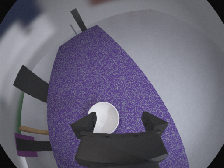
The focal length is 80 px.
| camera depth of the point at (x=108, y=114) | 32.9 cm. |
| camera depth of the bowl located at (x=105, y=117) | 32.5 cm. |
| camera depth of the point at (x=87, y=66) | 52.5 cm. |
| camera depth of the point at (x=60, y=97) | 46.2 cm. |
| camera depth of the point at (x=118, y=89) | 38.0 cm. |
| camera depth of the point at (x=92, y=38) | 73.6 cm. |
